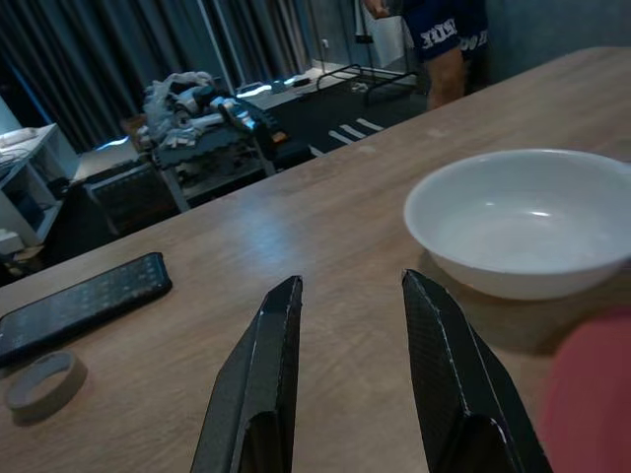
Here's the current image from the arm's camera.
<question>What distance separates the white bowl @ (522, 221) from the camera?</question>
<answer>33.0cm</answer>
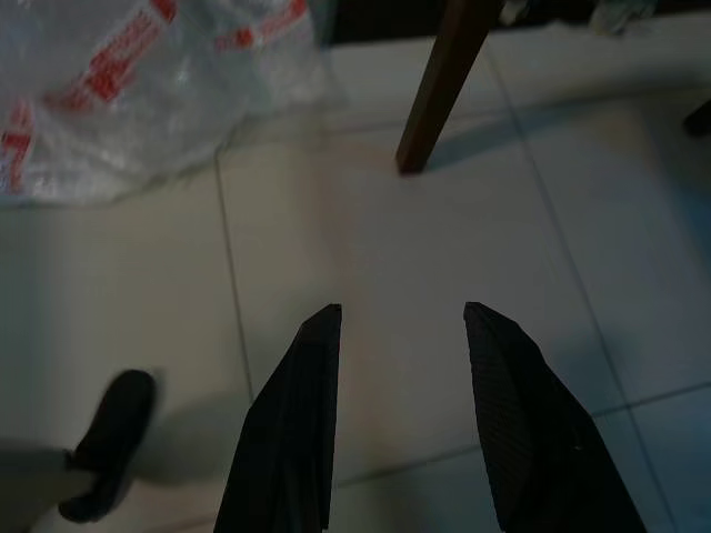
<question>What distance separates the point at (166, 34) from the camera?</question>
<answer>63.9cm</answer>
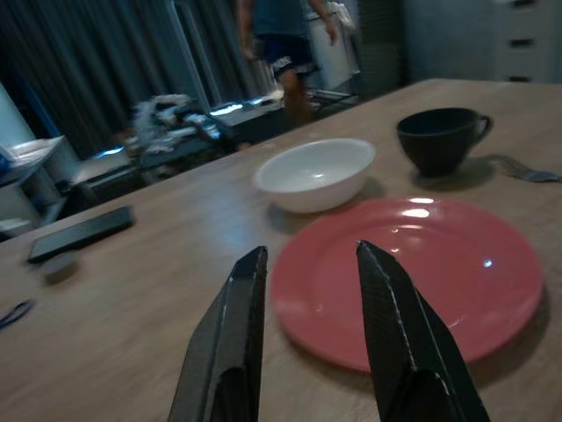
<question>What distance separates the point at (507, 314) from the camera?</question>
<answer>24.6cm</answer>
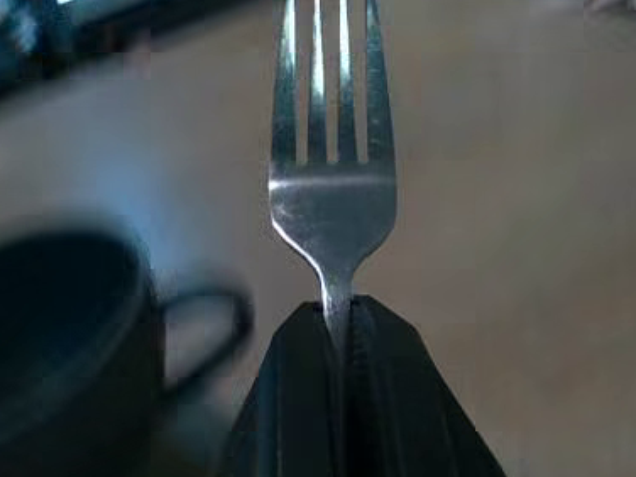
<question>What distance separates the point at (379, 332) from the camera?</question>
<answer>8.7cm</answer>
